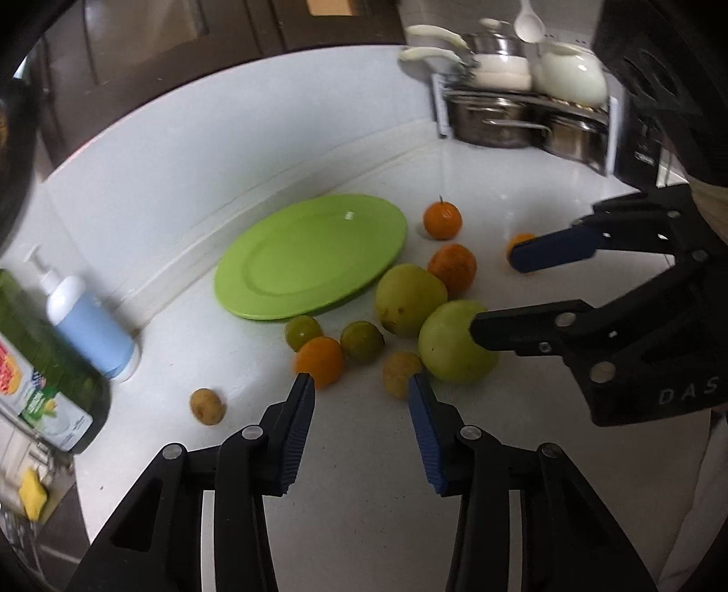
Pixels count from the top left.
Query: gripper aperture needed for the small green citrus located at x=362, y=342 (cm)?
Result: about 2.8 centimetres
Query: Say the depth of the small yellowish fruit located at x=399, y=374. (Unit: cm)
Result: about 15.9 centimetres
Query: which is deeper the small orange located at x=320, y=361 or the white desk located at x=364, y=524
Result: the small orange
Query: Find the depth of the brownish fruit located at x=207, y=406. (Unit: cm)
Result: about 17.1 centimetres
